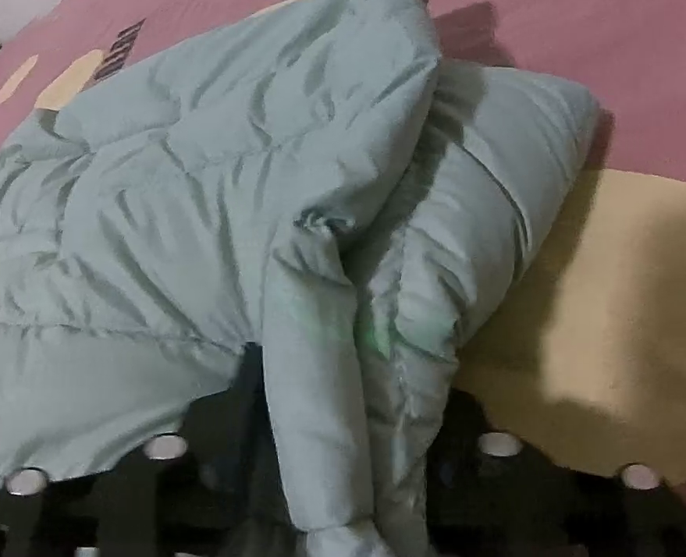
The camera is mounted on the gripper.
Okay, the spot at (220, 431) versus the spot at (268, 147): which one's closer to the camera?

spot at (220, 431)

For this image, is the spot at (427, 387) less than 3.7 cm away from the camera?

nope

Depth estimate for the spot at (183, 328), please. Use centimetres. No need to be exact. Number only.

14

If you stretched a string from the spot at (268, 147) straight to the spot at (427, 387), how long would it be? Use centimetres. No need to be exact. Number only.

9

